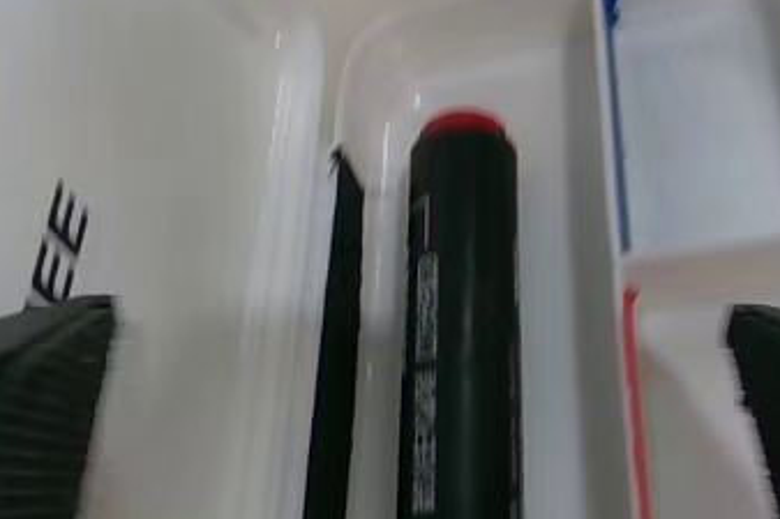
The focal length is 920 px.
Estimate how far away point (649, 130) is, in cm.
17.8
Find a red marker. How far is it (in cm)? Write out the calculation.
Pixel: (458, 476)
Endpoints: (400, 465), (520, 465)
Size in pixels = 520 - 400 = 120 px
Real size ≈ 1.9 cm
Distance from the camera = focal length · real size / size in pixels = 920 · 1.9 / 120 = 14.6 cm
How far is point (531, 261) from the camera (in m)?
0.175
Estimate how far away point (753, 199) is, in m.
0.159
